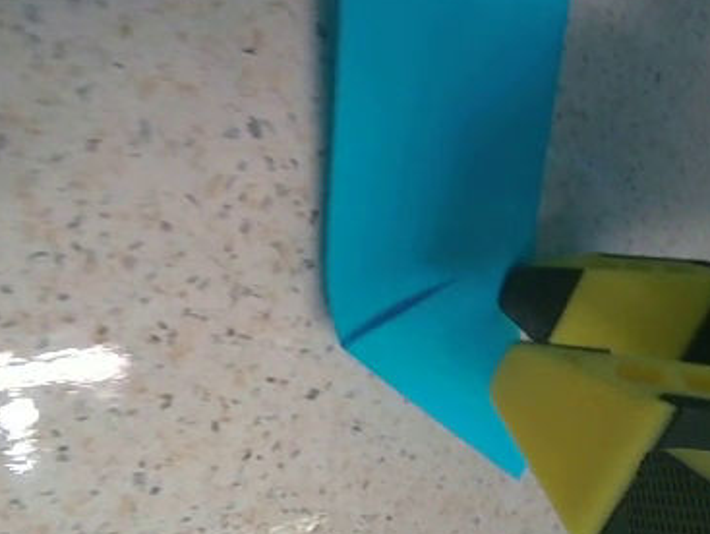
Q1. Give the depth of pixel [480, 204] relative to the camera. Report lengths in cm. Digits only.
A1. 22.1

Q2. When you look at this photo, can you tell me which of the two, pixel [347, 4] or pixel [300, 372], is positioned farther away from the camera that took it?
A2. pixel [300, 372]

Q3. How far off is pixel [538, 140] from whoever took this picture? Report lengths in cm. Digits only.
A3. 23.3

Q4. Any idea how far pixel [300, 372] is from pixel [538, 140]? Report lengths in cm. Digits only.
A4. 10.3

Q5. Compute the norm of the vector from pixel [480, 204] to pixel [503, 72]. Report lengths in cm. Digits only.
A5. 3.8

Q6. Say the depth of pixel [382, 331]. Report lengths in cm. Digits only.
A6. 20.5

